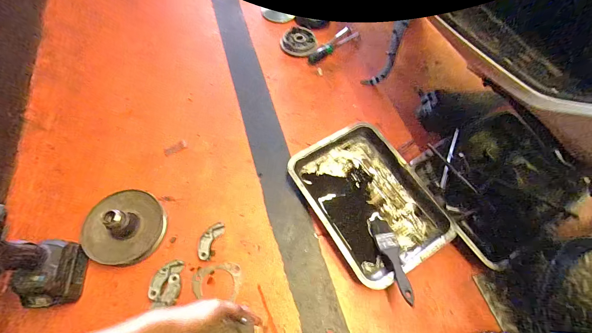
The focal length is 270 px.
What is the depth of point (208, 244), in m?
0.592
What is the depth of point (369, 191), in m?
0.618
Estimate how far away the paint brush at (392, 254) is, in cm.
57.5
